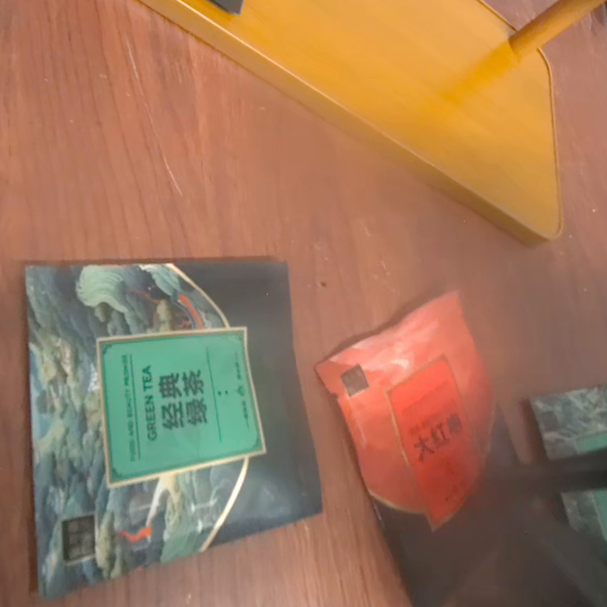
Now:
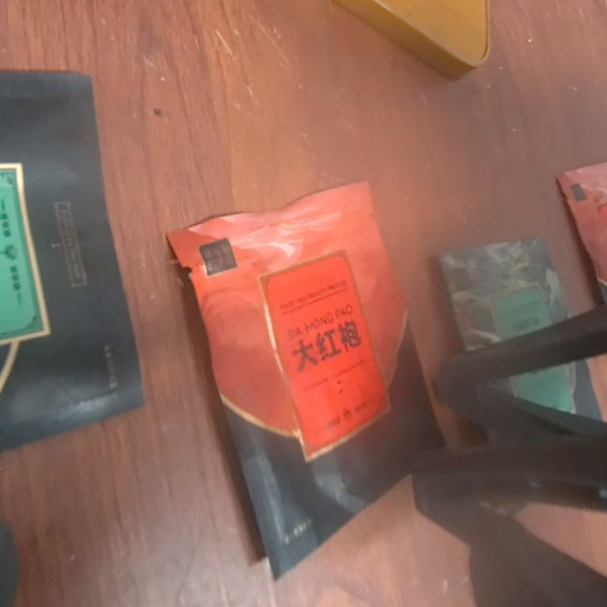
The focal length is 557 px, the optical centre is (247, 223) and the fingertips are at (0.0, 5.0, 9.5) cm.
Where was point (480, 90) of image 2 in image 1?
[555, 256]
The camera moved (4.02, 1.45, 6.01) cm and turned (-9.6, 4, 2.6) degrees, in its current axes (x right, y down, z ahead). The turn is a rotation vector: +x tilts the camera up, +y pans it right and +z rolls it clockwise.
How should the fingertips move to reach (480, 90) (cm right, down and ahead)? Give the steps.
Match in image 1: (555, 256)
Lens distortion: small, but non-square pixels can throw off triangulation
Depth ≈ 25.0 cm
Right of the camera ≈ 10.5 cm
Down from the camera ≈ -5.6 cm
From the fingertips = (right, down, depth) - fingertips = (10.5, -5.6, 25.0) - (0.0, 5.0, 9.5) = (10.5, -10.6, 15.5) cm
Between the fingers? no
